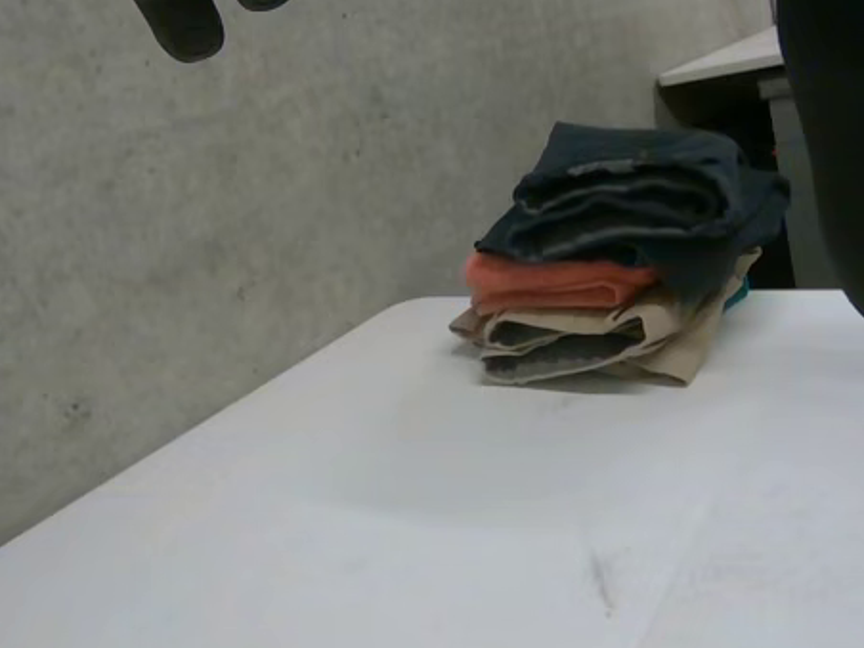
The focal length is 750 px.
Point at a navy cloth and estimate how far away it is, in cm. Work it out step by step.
Location: (669, 201)
Edge pixels: (529, 175), (776, 236)
Span in pixels = sqrt((776 - 529)^2 + (236 - 175)^2) = 254 px
Actual span ≈ 21.9 cm
Depth = focal length * actual span / span in pixels = 750 * 21.9 / 254 = 64.7 cm
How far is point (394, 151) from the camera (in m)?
1.04
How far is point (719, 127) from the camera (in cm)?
199.3
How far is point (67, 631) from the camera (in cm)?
48.2
